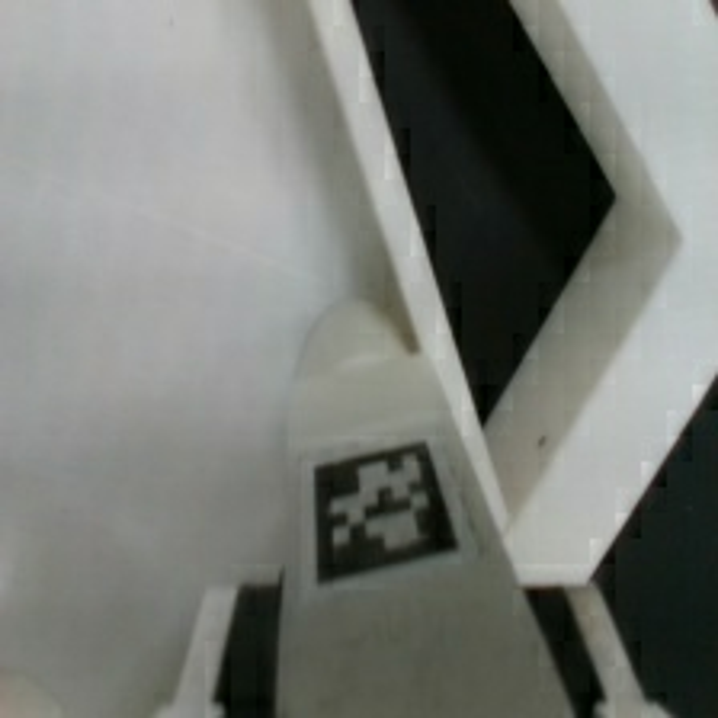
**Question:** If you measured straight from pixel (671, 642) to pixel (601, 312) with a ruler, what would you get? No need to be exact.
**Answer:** 8 centimetres

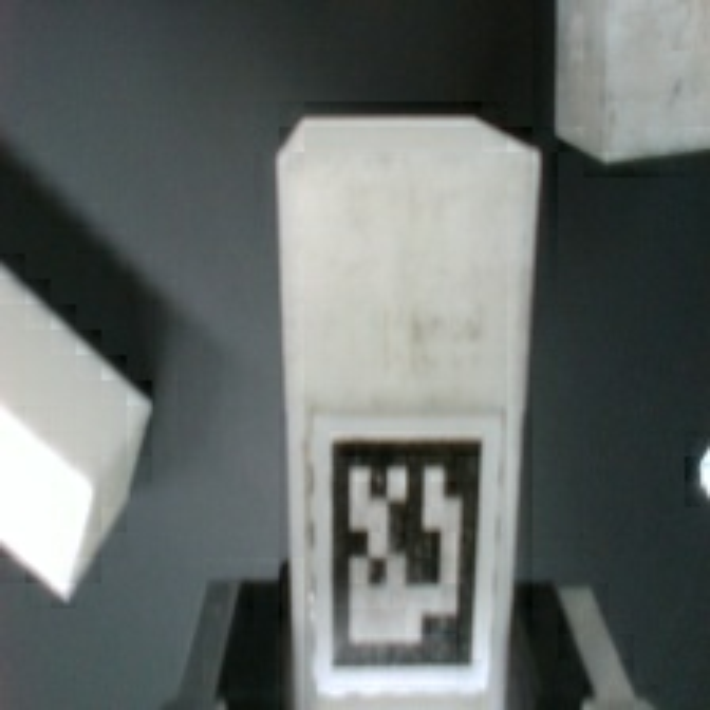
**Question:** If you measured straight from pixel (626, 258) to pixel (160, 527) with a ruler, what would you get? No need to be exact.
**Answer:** 14 centimetres

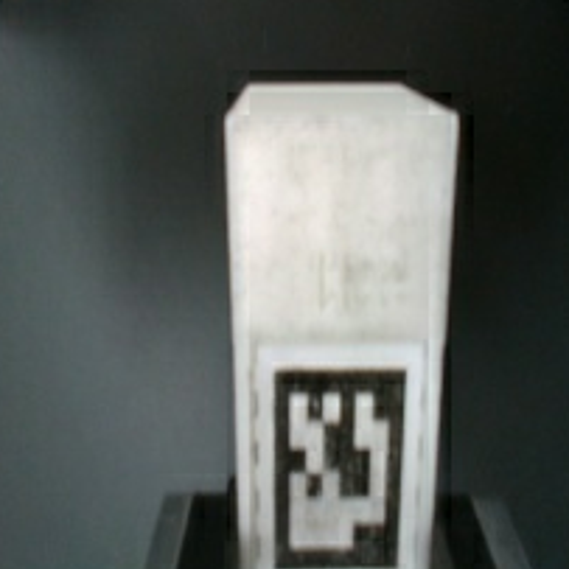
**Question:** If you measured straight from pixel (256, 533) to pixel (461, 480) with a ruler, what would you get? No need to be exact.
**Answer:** 7 centimetres

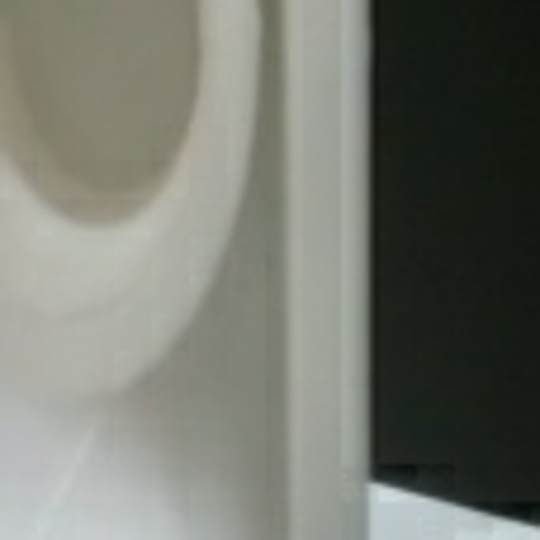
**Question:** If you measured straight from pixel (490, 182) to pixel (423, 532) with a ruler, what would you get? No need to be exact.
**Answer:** 5 centimetres

